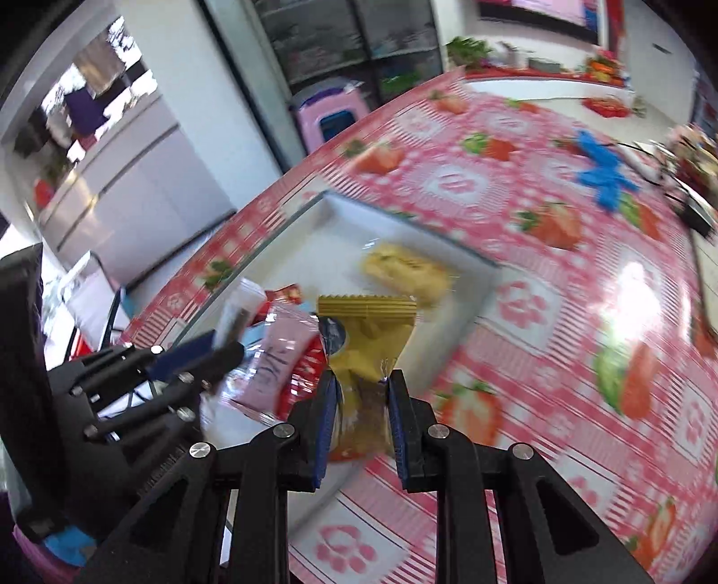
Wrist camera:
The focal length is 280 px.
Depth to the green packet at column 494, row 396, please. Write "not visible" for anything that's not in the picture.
not visible
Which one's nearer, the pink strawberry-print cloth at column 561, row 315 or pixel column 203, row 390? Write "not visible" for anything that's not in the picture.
pixel column 203, row 390
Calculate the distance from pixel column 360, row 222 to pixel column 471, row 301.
14.3 centimetres
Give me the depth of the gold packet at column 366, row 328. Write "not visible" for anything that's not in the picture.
11.2 centimetres
